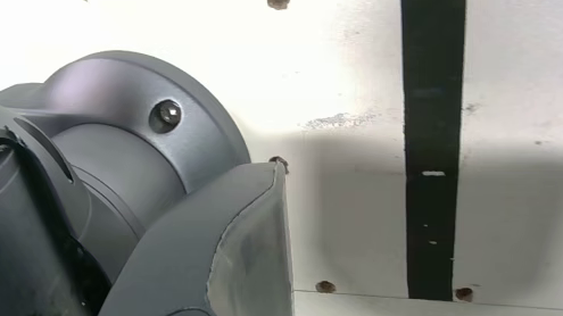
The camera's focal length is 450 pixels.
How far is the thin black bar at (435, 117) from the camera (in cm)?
15.8
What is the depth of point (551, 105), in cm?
14.9
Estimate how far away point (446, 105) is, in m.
0.157
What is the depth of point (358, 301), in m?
0.222
